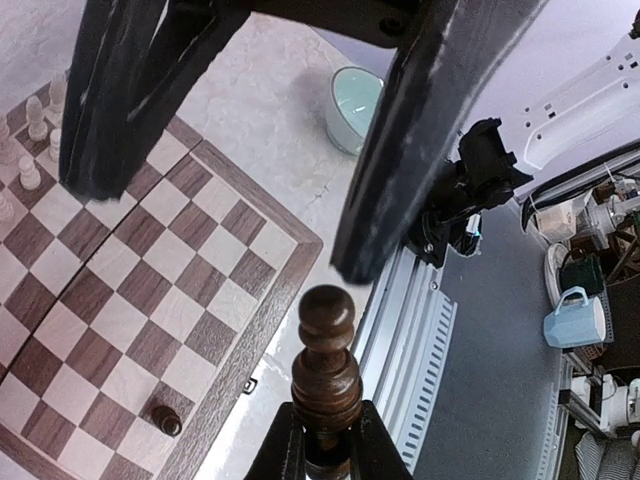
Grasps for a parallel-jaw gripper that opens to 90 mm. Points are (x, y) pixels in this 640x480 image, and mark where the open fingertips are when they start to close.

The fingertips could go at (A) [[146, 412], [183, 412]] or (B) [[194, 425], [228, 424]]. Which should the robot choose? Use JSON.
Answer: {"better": "A", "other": "misses"}

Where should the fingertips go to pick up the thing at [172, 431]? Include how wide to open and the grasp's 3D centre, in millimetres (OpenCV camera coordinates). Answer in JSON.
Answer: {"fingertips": [[146, 434], [185, 401]], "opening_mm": 36, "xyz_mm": [-100, 114, 193]}

